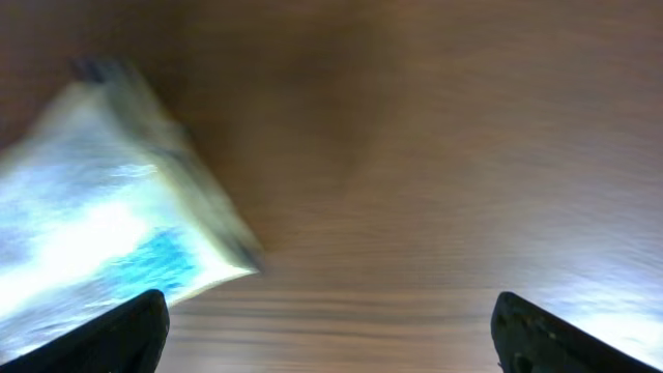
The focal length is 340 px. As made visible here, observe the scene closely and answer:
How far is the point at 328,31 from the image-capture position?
16.4 centimetres

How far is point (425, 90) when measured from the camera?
15.8 cm

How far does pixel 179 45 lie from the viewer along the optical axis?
7.28 inches

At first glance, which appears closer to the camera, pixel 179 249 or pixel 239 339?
pixel 179 249

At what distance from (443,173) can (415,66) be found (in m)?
0.052

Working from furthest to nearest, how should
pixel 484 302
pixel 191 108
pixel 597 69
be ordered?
1. pixel 191 108
2. pixel 484 302
3. pixel 597 69

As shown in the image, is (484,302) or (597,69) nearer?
(597,69)

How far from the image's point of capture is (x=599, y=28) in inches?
5.41

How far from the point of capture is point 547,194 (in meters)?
0.153

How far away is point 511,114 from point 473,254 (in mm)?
69

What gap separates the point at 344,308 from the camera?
0.189m

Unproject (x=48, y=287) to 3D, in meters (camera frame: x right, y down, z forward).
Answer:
(-0.172, 0.063, 0.205)

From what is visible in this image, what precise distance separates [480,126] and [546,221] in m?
0.054

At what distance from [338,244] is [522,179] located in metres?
0.095

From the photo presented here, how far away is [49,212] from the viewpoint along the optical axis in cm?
19.1

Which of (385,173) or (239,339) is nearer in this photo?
(385,173)

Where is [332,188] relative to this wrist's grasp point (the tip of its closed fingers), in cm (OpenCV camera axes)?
(0.2, -3.3, 8.3)

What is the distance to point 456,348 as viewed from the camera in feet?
0.580

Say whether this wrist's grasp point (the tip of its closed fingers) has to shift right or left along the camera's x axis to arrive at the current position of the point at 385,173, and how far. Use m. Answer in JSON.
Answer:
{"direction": "right", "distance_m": 0.029}

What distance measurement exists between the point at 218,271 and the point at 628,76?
21.7 centimetres

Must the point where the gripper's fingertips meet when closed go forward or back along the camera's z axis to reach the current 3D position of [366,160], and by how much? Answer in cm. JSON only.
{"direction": "forward", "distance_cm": 7.6}

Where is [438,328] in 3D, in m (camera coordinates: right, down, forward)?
(0.058, 0.076, 0.177)

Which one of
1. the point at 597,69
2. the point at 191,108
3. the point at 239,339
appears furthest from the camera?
the point at 239,339

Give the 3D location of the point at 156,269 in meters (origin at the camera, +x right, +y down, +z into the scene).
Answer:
(-0.098, 0.048, 0.190)

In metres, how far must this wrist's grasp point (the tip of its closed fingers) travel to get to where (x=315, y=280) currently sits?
0.098

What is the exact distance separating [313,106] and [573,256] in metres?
0.143

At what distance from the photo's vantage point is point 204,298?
0.697 feet
